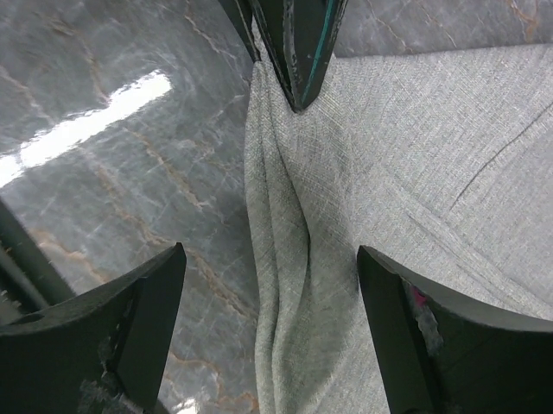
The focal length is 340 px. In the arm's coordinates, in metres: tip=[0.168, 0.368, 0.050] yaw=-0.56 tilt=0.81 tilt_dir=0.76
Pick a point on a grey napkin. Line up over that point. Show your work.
Grey napkin: at (417, 159)
Going straight down, the gripper lands at: (259, 244)
Offset right in the picture ≈ 0.099 m
Offset up in the picture ≈ 0.045 m
Picture right, in the arm's axes = (cos(yaw), sin(yaw)) = (cos(-0.56), sin(-0.56)) = (0.847, -0.531)
Picture up, in the arm's axes = (-sin(yaw), cos(yaw)) = (0.531, 0.847)
Move = offset right * picture right + offset up * picture up = 0.099 * (0.847, -0.531) + 0.045 * (0.531, 0.847) = (0.108, -0.014) m
New position = tip + move = (0.168, 0.368) + (0.108, -0.014) = (0.276, 0.354) m
Length of the move = sqrt(0.108^2 + (-0.014)^2) = 0.109 m
Already lined up (within 0.02 m)? 0.109 >= 0.02, so no
